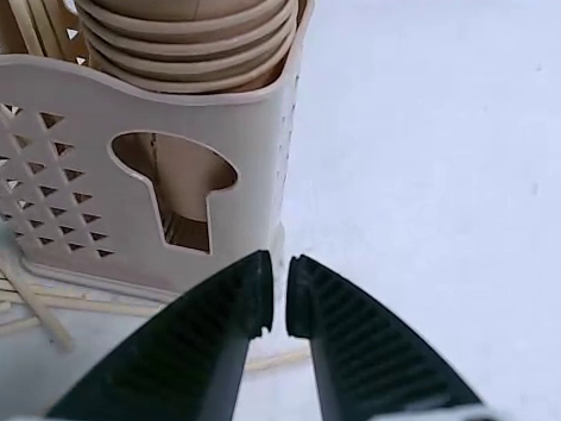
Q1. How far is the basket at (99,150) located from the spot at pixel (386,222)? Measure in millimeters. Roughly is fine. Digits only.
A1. 192

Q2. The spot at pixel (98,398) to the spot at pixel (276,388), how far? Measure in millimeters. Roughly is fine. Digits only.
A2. 199

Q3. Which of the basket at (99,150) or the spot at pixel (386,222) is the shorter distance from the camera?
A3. basket at (99,150)

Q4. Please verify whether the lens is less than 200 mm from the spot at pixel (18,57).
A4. yes

